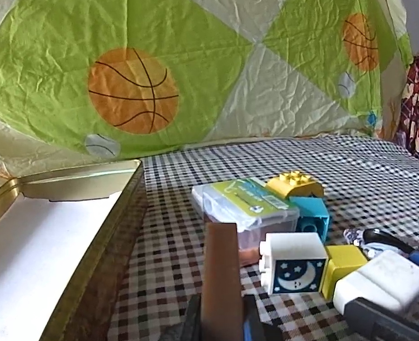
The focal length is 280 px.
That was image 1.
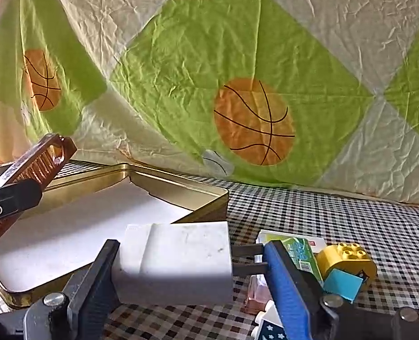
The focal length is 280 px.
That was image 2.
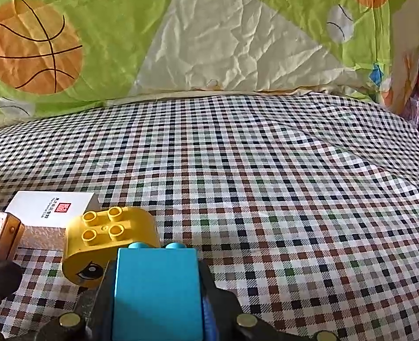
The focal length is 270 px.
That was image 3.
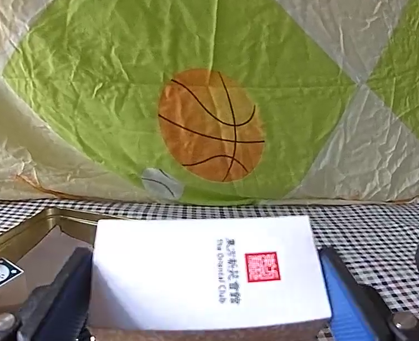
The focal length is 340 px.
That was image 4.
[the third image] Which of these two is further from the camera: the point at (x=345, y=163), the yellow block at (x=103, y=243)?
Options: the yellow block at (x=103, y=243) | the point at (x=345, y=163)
the point at (x=345, y=163)
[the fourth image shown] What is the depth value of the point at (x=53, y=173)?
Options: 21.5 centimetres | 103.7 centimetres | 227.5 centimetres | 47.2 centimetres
47.2 centimetres
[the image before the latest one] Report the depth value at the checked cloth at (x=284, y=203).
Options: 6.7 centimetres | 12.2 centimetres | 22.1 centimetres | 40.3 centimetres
22.1 centimetres
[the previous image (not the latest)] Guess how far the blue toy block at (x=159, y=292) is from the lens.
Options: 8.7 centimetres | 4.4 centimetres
8.7 centimetres
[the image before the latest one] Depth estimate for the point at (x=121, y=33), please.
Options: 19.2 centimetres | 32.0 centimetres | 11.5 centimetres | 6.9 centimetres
32.0 centimetres
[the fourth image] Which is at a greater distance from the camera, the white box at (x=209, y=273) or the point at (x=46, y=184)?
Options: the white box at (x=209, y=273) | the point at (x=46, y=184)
the point at (x=46, y=184)
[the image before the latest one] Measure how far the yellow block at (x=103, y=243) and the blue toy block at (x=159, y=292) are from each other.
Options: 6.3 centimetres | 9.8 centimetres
6.3 centimetres
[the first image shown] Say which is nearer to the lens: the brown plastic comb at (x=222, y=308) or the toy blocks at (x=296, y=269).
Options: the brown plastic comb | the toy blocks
the brown plastic comb
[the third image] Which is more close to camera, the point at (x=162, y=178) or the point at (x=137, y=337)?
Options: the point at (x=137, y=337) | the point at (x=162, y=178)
the point at (x=137, y=337)
